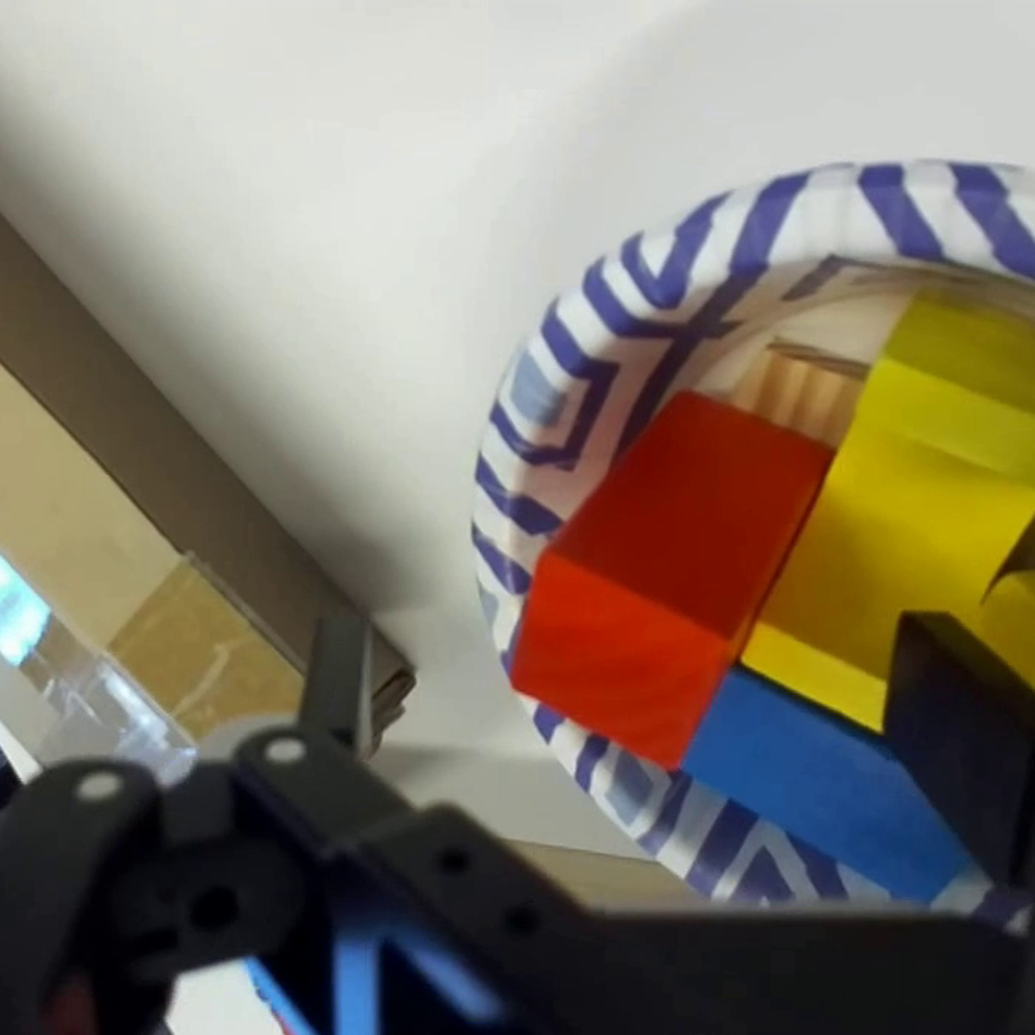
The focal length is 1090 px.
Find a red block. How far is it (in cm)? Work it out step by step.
Pixel: (661, 562)
Endpoints: (570, 519), (756, 612)
Size in the image = sqrt((756 - 570)^2 + (612 - 519)^2) = 208 px
Real size ≈ 3.0 cm
Distance from the camera = focal length * real size / size in the image = 1090 * 3.0 / 208 = 15.7 cm
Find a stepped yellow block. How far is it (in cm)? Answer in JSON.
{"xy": [991, 388], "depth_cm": 14.6}
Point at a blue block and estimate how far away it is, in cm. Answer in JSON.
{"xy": [780, 755], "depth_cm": 18.9}
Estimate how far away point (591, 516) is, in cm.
16.5
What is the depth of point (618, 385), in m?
0.19
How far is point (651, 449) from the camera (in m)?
0.18
